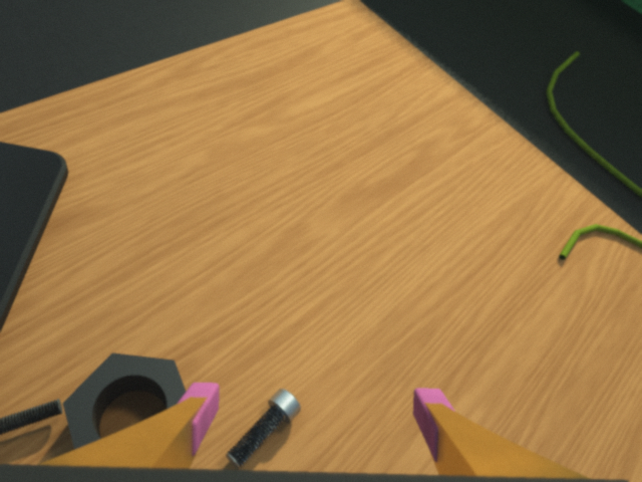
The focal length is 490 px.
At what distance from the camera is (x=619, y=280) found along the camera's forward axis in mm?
289

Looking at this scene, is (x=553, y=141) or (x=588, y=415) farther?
(x=553, y=141)

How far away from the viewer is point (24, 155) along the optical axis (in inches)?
8.98

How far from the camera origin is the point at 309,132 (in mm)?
293

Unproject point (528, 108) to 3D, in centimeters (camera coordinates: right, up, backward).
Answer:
(15.3, 9.8, -36.2)

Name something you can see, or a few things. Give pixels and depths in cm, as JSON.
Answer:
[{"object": "bolt", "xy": [265, 426], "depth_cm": 18.8}, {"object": "nut", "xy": [115, 385], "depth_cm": 17.8}]

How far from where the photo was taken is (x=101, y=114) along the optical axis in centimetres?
26.2

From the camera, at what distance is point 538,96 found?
14.70 inches

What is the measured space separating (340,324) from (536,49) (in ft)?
1.050

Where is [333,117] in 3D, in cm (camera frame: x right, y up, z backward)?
(0.8, 7.7, -30.5)

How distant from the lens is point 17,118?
0.248 m

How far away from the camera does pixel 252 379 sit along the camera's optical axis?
0.206 meters

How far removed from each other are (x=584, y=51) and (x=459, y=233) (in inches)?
10.57

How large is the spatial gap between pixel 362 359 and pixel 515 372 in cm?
7.8

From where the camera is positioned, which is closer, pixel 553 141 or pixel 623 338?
pixel 623 338

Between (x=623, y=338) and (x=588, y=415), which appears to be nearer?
(x=588, y=415)

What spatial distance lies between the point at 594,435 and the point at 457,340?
0.076m

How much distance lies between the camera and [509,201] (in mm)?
303
